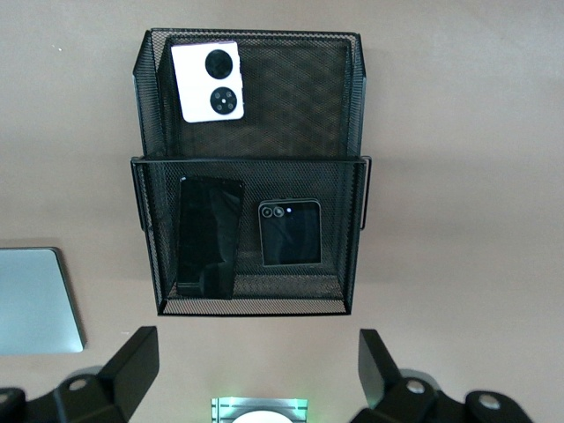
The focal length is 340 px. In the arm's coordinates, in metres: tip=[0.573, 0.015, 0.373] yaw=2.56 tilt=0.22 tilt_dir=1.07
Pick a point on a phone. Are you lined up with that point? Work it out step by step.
Phone: pixel (288, 220)
Where the gripper would land: (270, 172)
Error right in the picture ~ 0.024 m
Error up in the picture ~ -0.046 m
Picture right, in the arm's axes = (cos(yaw), sin(yaw)) = (cos(2.56), sin(2.56)) = (-0.836, 0.549)
Picture up, in the arm's axes = (-sin(yaw), cos(yaw)) = (-0.549, -0.836)
Move = error right * picture right + error up * picture up = 0.024 * (-0.836, 0.549) + (-0.046) * (-0.549, -0.836) = (0.005, 0.052) m
New position = tip + move = (0.573, 0.015) + (0.005, 0.052) = (0.578, 0.067) m
Distance to move = sqrt(0.005**2 + 0.052**2) = 0.052 m
Lined up (within 0.02 m)? 0.052 >= 0.02, so no
